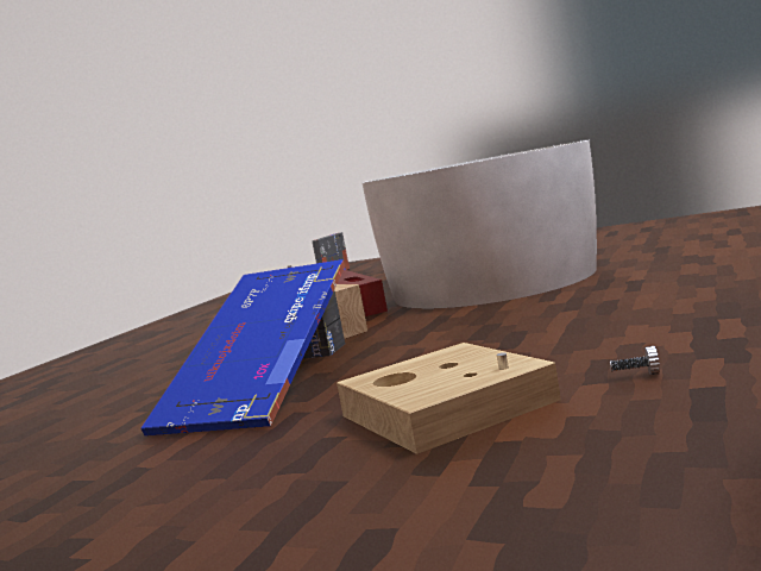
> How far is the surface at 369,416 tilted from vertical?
about 0 deg
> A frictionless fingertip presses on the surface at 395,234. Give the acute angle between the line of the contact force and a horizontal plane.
about 4 deg
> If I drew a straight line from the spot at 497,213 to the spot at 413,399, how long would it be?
about 312 mm
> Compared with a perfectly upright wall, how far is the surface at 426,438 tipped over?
about 0 deg
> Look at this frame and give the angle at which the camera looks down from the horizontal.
about 8 deg
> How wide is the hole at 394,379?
about 24 mm
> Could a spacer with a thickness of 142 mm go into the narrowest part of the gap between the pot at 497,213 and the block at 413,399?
yep
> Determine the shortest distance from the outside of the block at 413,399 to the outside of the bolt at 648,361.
about 35 mm
